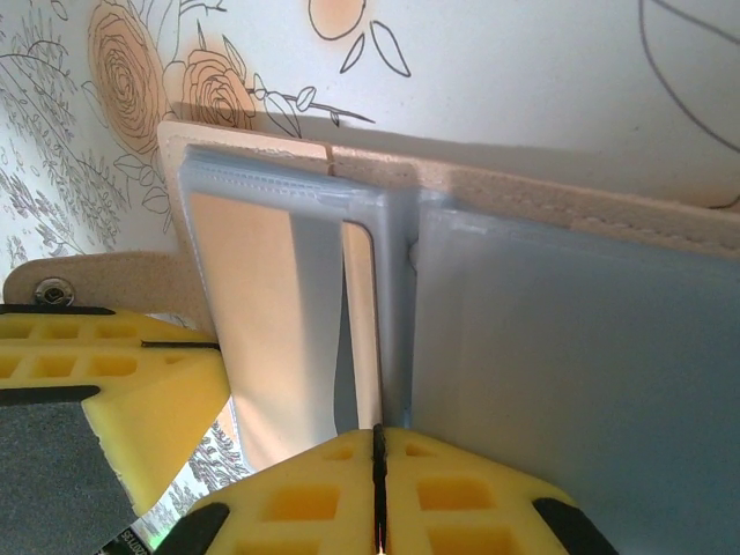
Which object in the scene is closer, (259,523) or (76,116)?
(259,523)

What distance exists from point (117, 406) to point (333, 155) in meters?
0.07

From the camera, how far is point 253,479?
71mm

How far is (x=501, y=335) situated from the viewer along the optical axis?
0.220ft

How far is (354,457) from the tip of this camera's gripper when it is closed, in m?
0.02

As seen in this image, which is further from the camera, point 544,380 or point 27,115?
point 27,115

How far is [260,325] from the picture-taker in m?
0.11

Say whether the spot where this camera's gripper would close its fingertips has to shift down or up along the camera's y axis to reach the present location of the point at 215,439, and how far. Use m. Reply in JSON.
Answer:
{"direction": "down", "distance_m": 0.027}

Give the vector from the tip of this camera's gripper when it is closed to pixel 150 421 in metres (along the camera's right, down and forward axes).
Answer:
(-0.054, -0.002, 0.012)

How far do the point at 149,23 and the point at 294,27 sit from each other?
50 mm

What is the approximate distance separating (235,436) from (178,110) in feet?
0.36

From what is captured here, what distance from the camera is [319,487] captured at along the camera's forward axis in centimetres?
7.1

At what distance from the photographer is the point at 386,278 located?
0.250 feet

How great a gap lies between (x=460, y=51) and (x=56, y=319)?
12.4 cm

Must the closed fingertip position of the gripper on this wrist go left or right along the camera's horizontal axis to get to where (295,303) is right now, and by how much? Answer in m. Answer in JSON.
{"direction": "left", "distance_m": 0.017}

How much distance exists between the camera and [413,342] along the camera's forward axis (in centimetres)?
8.3

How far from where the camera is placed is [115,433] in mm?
97

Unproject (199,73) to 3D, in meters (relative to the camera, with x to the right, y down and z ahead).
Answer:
(-0.040, -0.047, 0.102)

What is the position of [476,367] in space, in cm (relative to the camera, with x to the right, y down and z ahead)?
(1.6, 1.4, 7.2)

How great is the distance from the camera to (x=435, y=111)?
2.74 inches

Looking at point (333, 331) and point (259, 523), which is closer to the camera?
point (259, 523)

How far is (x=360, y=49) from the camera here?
0.243 ft

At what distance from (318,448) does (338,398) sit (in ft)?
0.06

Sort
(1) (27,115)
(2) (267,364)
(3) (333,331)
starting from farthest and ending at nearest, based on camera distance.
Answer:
(1) (27,115) → (2) (267,364) → (3) (333,331)

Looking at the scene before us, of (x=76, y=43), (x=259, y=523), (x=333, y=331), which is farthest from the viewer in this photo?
(x=76, y=43)

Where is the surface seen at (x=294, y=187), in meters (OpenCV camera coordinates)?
(-0.015, -0.016, 0.083)

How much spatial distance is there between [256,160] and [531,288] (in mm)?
62
